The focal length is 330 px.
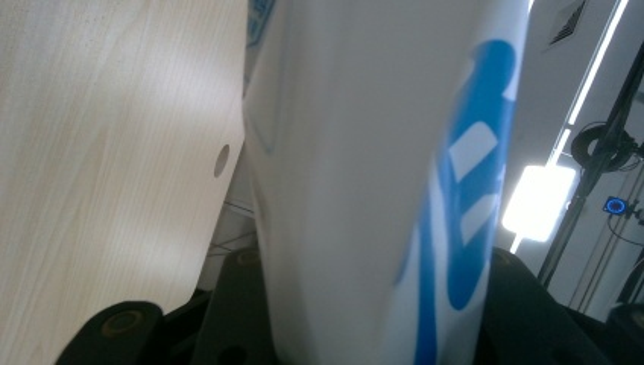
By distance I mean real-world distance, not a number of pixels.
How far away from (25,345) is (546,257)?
296.7 centimetres

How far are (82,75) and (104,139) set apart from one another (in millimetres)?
46

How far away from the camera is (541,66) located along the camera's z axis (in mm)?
2565

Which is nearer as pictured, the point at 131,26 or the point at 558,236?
the point at 131,26

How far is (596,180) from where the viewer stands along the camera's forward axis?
88.95 inches

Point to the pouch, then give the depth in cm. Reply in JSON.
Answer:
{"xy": [380, 174], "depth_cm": 5.5}

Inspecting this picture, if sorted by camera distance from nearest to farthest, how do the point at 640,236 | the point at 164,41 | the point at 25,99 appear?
the point at 25,99 → the point at 164,41 → the point at 640,236

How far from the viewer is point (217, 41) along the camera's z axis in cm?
30.4

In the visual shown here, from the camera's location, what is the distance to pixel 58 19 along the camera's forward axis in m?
0.14

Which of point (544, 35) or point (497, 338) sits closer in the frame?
point (497, 338)

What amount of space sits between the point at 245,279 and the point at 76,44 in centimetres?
15.2

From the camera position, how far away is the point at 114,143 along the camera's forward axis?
0.21 metres

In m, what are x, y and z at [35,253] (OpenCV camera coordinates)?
(-0.158, 0.038, 0.181)

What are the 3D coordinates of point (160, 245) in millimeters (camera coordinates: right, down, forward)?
(-174, 67, 356)

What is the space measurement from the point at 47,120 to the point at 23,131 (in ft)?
0.04

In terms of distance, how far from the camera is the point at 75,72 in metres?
0.16

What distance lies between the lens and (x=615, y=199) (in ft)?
7.39

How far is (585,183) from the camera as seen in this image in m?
2.30
